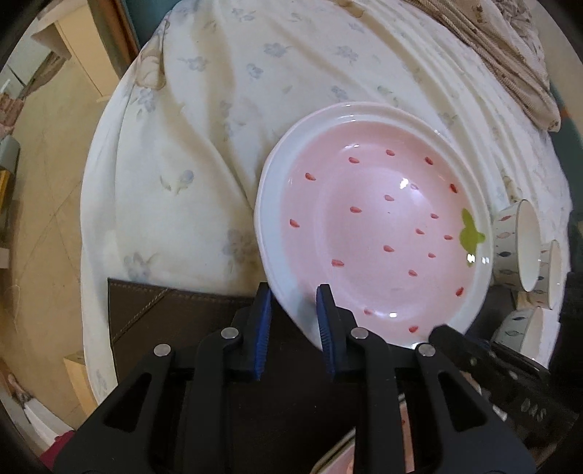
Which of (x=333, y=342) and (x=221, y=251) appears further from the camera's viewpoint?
(x=221, y=251)

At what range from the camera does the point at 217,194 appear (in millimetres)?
136

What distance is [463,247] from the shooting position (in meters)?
0.154

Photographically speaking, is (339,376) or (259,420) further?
(259,420)

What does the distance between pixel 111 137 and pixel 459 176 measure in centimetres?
29.0

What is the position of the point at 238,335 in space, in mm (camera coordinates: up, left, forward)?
(-37, 20, 73)

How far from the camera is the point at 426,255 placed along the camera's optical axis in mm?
156

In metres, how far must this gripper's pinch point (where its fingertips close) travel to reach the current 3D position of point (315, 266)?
0.021

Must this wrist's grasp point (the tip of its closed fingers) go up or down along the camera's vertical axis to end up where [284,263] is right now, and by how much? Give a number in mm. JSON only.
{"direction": "up", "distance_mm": 19}

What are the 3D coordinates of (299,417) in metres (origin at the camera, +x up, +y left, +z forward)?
(-0.135, -0.005, 0.125)

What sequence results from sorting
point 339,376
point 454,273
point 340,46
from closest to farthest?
point 339,376
point 454,273
point 340,46

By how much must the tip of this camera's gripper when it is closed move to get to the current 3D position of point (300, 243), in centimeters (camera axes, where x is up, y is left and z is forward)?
(2.9, -0.4, 0.2)

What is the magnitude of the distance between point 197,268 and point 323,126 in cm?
12.3

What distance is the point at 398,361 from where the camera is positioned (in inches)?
2.44

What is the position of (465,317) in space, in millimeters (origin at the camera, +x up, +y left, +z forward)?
(-64, -133, 127)

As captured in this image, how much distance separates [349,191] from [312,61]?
0.460ft

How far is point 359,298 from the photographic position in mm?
138

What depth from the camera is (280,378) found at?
5.05 inches

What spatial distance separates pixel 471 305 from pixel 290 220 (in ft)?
0.517

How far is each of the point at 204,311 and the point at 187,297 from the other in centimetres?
1.3

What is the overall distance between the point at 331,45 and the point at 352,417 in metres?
0.354

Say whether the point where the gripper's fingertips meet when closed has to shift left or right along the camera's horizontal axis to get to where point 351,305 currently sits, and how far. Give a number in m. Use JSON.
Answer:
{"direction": "right", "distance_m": 0.037}

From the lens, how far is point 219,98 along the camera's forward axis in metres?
0.140

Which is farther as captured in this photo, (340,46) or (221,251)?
(340,46)

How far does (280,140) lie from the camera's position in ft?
0.424

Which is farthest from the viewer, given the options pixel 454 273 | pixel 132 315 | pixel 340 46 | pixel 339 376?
pixel 340 46

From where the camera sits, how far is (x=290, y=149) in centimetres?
13.3
